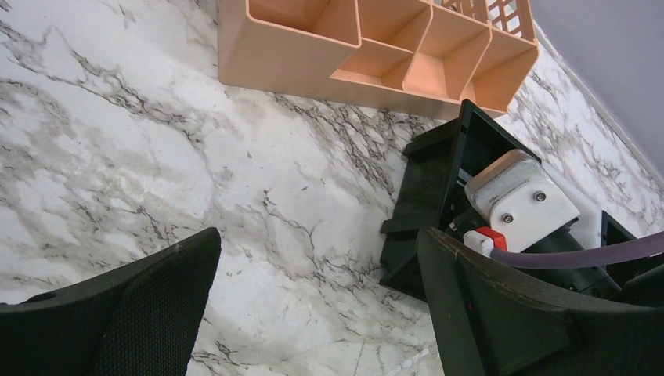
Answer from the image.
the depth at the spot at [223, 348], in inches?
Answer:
The distance from the camera to the spot at [223, 348] is 9.7 in.
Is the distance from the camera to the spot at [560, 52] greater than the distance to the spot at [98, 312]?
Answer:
Yes.
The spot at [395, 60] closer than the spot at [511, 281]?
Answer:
No.
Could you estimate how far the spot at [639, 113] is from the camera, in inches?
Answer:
From the lens, the spot at [639, 113] is about 25.1 in away.
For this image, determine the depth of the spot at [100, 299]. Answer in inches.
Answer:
Relative to the camera, the spot at [100, 299] sits at a depth of 2.9 in.
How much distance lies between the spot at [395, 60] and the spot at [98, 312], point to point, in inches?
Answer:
The estimated distance from the spot at [98, 312] to the spot at [395, 60] is 12.0 in.
